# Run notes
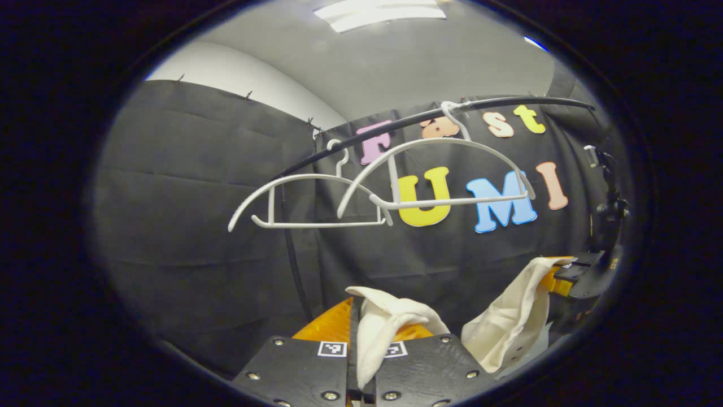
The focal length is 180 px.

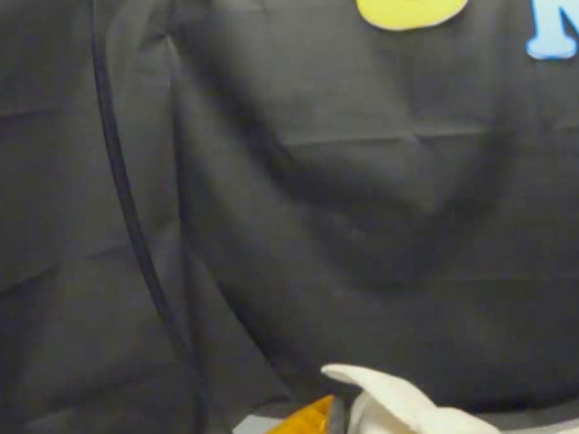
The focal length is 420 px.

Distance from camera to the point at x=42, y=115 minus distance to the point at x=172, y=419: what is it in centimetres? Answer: -27.8
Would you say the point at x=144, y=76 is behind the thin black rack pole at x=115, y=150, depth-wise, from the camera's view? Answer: Yes.
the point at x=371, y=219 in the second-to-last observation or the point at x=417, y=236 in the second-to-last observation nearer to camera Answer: point at x=417, y=236 in the second-to-last observation
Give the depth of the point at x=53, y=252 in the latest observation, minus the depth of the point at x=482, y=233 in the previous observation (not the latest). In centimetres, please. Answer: 10.9
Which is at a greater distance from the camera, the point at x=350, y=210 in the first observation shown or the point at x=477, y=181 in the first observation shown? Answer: point at x=350, y=210 in the first observation shown
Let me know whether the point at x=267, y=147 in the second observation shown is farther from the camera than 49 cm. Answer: Yes.
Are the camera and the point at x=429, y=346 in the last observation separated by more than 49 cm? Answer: Yes.
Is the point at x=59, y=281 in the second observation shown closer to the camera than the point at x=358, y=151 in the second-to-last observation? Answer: Yes.
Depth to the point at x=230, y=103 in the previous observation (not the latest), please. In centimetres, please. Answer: 73.2
